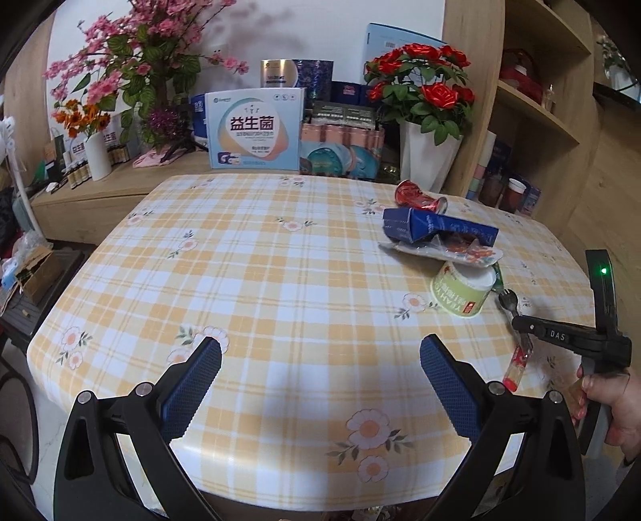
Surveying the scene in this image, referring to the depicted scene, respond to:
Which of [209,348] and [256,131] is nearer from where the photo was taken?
[209,348]

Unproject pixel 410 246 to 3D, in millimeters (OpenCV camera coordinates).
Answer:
(117, -25, 302)

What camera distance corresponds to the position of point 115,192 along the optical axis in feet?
1.90

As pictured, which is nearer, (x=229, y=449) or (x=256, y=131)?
(x=229, y=449)

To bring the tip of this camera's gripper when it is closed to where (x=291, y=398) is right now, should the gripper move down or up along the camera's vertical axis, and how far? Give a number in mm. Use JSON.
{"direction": "down", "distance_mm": 82}

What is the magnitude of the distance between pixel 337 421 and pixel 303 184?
45.6 centimetres

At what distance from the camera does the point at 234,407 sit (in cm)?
18.2

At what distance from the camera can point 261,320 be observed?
0.26 meters

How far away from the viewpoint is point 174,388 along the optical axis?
0.07m

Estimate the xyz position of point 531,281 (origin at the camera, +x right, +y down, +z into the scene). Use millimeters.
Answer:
(410, 29, 344)

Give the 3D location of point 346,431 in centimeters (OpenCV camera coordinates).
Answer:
(2.4, 14.0, 17.6)

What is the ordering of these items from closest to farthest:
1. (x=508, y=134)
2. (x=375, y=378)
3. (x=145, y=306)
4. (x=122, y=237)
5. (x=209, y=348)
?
(x=209, y=348), (x=375, y=378), (x=145, y=306), (x=122, y=237), (x=508, y=134)

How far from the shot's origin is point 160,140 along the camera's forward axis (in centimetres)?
70.2

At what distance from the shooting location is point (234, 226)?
38.0 cm

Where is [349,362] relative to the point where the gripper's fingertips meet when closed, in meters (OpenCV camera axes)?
(0.030, 0.059, 0.097)

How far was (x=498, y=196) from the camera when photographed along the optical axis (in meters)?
0.61

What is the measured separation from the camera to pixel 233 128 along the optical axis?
1.870ft

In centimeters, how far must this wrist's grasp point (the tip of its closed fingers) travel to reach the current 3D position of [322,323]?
13.1

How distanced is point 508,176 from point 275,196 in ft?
2.95

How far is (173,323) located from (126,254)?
0.604 ft

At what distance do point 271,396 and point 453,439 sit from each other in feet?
0.58

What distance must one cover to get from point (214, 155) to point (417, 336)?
68.8cm

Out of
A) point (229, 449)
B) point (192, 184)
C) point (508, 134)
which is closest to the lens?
point (229, 449)

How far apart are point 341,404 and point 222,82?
1032 mm

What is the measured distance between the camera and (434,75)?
0.36 meters

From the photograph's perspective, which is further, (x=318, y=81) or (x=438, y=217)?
(x=318, y=81)

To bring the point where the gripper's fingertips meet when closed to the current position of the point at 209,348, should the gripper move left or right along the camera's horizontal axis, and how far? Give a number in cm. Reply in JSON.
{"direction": "left", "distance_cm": 4.7}
